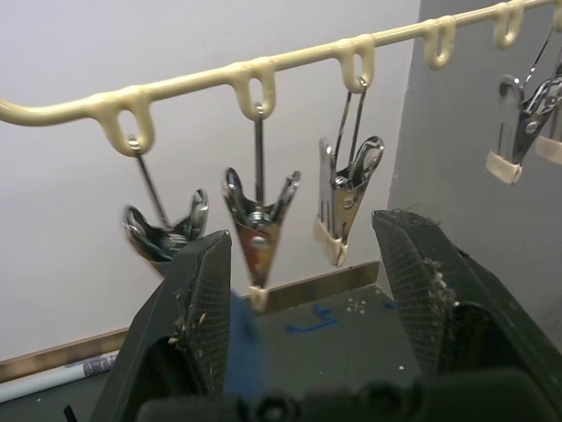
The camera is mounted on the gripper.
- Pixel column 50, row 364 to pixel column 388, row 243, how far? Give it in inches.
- Close to 40.1 inches.
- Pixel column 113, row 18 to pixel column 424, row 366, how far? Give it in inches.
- Close to 27.4 inches.
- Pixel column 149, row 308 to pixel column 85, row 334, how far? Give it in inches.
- Close to 37.2 inches.
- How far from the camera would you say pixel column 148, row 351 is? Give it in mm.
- It's roughly 62 millimetres from the lens.
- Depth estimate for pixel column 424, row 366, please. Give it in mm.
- Pixel column 424, row 366 sits about 76 millimetres away.
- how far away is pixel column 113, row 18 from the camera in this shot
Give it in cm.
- It's roughly 59.3 centimetres from the lens.
